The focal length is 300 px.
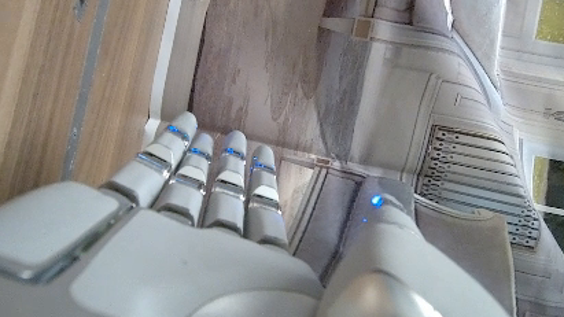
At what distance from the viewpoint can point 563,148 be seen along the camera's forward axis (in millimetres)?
579

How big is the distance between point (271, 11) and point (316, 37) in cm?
7.5

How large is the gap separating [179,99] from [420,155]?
35.9cm

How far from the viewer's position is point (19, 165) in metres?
0.169

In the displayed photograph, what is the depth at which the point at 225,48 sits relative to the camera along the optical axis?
441 mm

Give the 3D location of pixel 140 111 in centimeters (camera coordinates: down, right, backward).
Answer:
(-5.6, -18.3, -38.4)

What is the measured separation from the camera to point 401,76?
438 millimetres

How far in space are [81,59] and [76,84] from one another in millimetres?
18

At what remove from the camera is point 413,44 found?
43.0cm

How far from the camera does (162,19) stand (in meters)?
0.411

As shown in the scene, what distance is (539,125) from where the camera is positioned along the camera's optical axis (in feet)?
1.906

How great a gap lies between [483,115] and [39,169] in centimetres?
51.3

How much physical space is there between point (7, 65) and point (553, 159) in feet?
2.535

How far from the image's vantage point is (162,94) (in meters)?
0.427

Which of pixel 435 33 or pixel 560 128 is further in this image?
pixel 560 128

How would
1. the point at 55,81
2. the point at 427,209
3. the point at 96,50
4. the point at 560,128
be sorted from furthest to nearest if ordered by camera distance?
the point at 560,128
the point at 427,209
the point at 96,50
the point at 55,81

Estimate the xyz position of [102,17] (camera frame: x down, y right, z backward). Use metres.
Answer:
(-0.106, -0.146, -0.239)

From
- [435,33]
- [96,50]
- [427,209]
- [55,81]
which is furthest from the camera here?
[427,209]

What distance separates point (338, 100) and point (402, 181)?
0.486 ft

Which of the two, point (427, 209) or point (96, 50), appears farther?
point (427, 209)

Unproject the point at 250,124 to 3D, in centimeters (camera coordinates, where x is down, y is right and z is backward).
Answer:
(-4.7, -4.7, -44.5)

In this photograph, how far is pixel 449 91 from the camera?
436 millimetres

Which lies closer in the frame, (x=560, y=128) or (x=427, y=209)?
(x=427, y=209)
